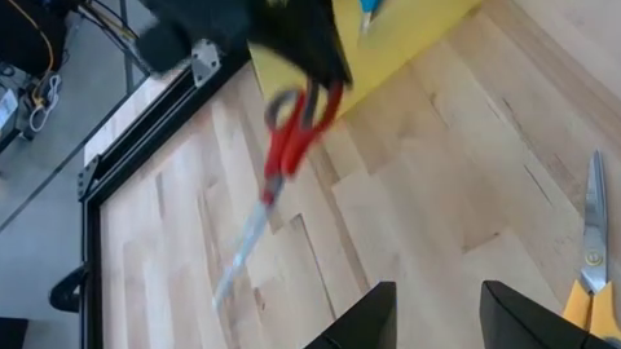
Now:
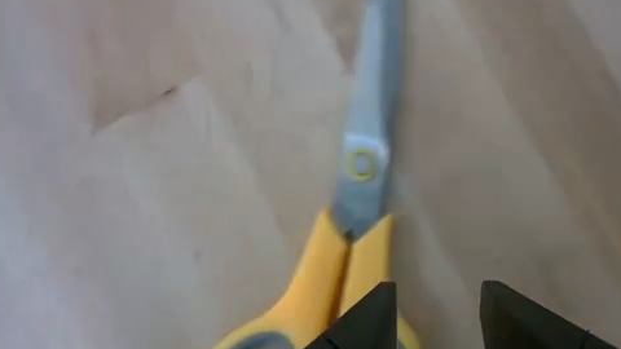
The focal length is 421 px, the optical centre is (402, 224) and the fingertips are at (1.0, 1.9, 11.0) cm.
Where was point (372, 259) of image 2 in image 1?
[605, 303]
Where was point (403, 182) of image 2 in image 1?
[618, 266]
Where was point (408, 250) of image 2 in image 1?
out of view
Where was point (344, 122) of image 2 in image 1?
[583, 239]
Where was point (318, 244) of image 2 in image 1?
[575, 297]
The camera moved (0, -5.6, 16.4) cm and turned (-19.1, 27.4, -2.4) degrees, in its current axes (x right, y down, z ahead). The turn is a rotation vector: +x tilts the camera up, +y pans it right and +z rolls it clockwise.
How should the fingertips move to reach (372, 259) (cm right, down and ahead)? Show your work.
Same point in image 1: (605, 303)
Lens distortion: small
Without the rotation = (605, 303) rotated by (19.1, -27.4, 2.4) degrees = (387, 161)
Parallax in y = 161 - 259 = -98 px
Pixels from centre = 161 - 224 = -63 px
Depth = (focal length * move down - pixels from centre * move ahead) / parallax = (421 * (-5.6) - (-63) * 16.4) / (-98) = (-2357.6 - (-1033.2)) / (-98) = -1324.4 / (-98) = 13.5 cm
Right of the camera = (x - centre x) * depth / focal length = (372 - 402) * 13.5 / 421 = -1.0 cm
Down from the camera = (y - centre y) * depth / focal length = (259 - 224) * 13.5 / 421 = 1.1 cm
Offset = (right, down, depth) - fingertips = (-1.0, 1.1, 13.5) - (1.0, 1.9, 11.0) = (-2.0, -0.8, 2.5) cm
Between the fingers? no
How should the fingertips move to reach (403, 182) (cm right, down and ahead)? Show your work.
Same point in image 1: (618, 266)
Lens distortion: small
Without the rotation = (618, 266) rotated by (19.1, -27.4, 2.4) degrees = (402, 129)
Parallax in y = 129 - 182 = -53 px
Pixels from centre = 129 - 224 = -95 px
Depth = (focal length * move down - pixels from centre * move ahead) / parallax = (421 * (-5.6) - (-95) * 16.4) / (-53) = (-2357.6 - (-1558)) / (-53) = -799.6 / (-53) = 15.1 cm
Right of the camera = (x - centre x) * depth / focal length = (403 - 402) * 15.1 / 421 = 0.0 cm
Down from the camera = (y - centre y) * depth / focal length = (182 - 224) * 15.1 / 421 = -1.5 cm
Offset = (right, down, depth) - fingertips = (0.0, -1.5, 15.1) - (1.0, 1.9, 11.0) = (-1.0, -3.4, 4.1) cm
Between the fingers? no
